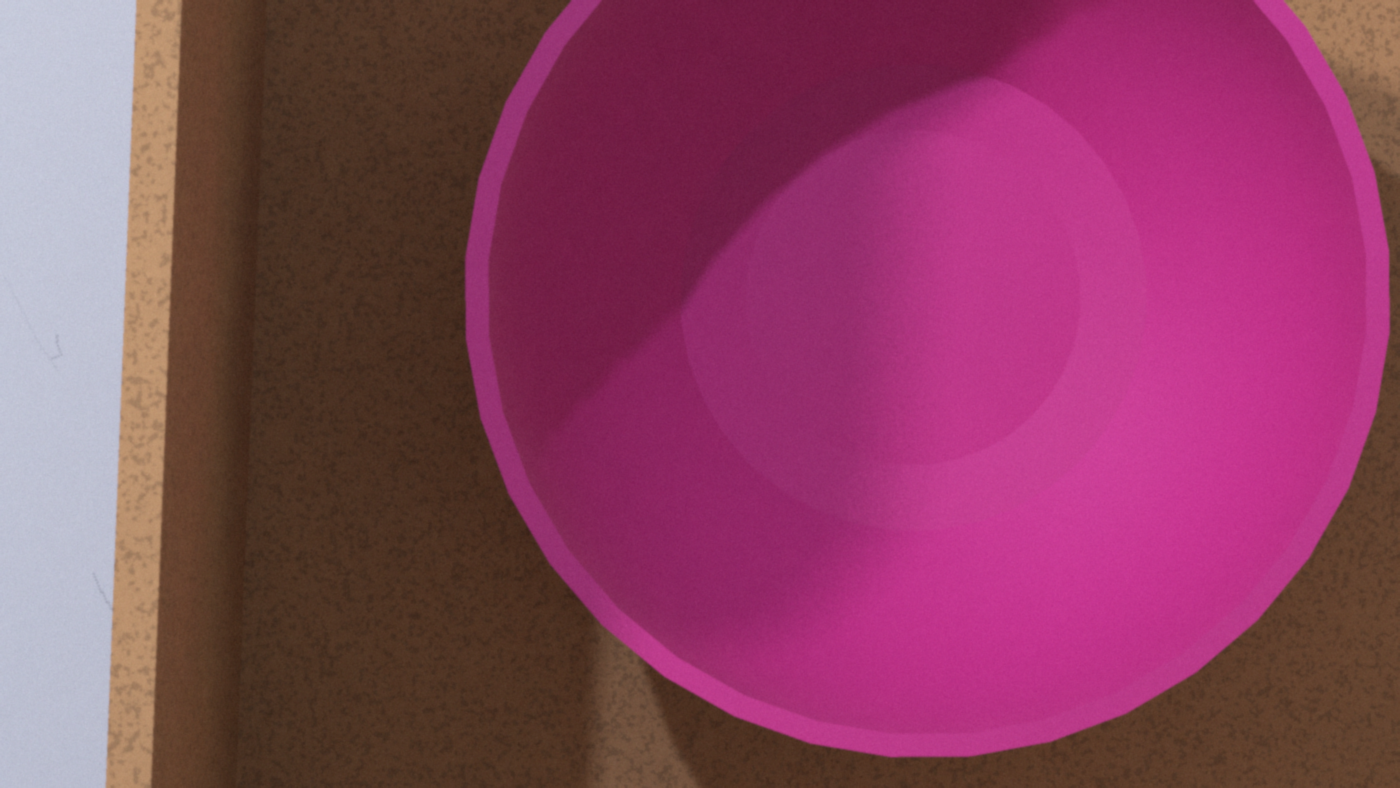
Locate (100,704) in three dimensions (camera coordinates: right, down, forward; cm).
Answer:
(-8.4, 4.3, 73.4)

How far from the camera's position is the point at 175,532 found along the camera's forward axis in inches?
24.85

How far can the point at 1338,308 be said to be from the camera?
2.273ft

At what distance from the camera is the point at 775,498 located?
0.724m

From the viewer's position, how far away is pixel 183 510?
64.0 centimetres

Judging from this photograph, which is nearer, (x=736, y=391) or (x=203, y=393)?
(x=203, y=393)

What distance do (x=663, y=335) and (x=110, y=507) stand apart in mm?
82

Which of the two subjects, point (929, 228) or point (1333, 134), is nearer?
point (1333, 134)

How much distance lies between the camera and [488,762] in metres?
0.731

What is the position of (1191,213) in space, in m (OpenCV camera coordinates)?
(0.067, -0.025, 0.719)

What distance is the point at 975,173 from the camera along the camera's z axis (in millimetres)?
726

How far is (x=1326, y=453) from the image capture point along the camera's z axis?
2.249ft

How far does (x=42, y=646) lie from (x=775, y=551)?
4.10 inches

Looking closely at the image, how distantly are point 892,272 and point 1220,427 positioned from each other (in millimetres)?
51

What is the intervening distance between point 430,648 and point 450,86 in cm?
7.8

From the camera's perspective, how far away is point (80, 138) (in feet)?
2.406
